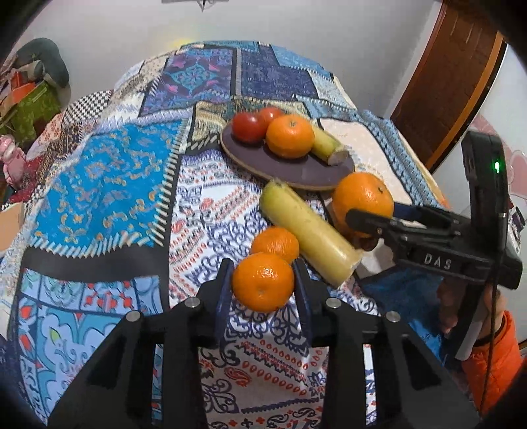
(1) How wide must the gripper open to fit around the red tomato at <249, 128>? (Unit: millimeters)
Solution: 46 millimeters
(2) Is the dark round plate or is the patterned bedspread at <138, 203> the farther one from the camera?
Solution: the dark round plate
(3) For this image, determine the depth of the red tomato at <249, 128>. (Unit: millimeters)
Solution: 247 millimeters
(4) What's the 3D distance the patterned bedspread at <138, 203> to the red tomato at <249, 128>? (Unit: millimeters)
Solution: 163 millimeters
